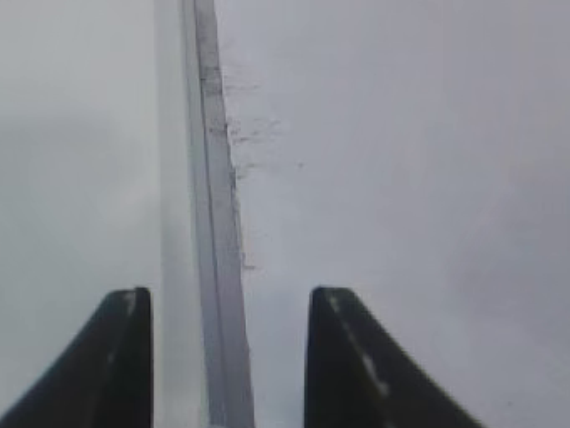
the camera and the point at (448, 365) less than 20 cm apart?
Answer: No.
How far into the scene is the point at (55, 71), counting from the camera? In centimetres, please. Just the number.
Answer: 41.2
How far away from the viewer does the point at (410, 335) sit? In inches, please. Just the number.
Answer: 13.5
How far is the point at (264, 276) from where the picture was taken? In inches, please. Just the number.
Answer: 13.9
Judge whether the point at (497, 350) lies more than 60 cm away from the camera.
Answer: No.
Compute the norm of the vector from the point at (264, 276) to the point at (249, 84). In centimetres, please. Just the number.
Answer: 11.0
